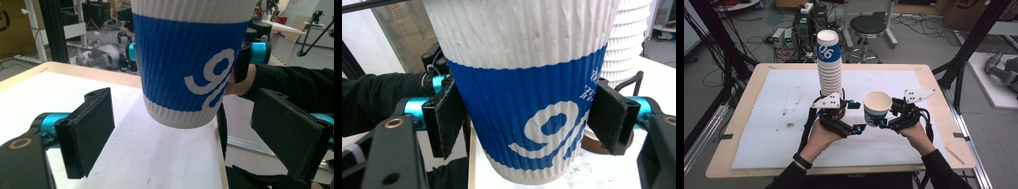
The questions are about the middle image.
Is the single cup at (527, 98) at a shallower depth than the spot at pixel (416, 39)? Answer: yep
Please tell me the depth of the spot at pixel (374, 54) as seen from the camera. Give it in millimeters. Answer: 2246 millimeters
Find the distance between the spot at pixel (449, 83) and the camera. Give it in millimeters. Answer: 90 millimeters
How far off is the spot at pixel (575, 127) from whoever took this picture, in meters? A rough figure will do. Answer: 0.08 meters
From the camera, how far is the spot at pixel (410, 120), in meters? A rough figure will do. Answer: 0.07 meters
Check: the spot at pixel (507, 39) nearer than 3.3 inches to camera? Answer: yep
